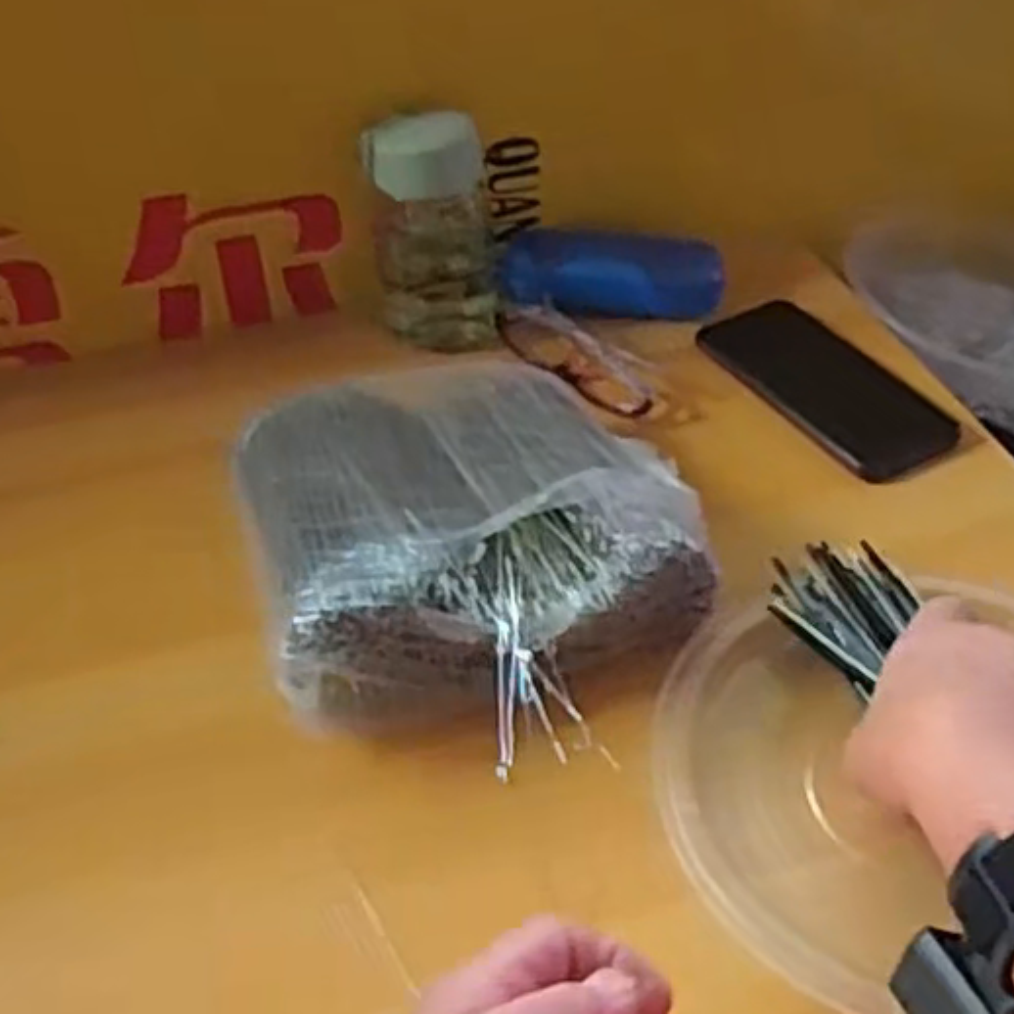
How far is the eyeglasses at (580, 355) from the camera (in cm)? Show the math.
Edge pixels: (498, 313), (661, 406)
True size ≈ 11.5 cm
Apparent size = √((661 − 498)² + (406 − 313)²) = 188 px
Focal length ≈ 1220 px
Depth = focal length × true size / apparent size = 1220 × 11.5 / 188 = 74.6 cm
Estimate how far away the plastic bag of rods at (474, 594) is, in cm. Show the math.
Edge pixels: (253, 564), (716, 564)
True size ≈ 21.8 cm
Apparent size = 716 − 253 = 463 px
Depth = focal length × true size / apparent size = 1220 × 21.8 / 463 = 57.4 cm
